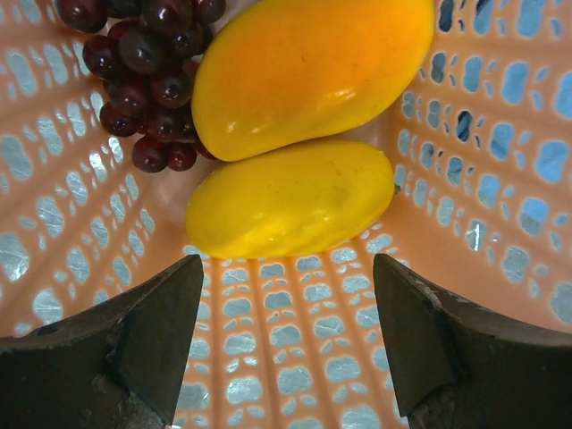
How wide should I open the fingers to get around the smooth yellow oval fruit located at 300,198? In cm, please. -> Close to 5.7 cm.
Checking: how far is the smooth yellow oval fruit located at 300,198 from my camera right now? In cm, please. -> It's 17.0 cm away.
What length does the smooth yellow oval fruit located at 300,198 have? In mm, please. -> Around 115 mm, longest side.
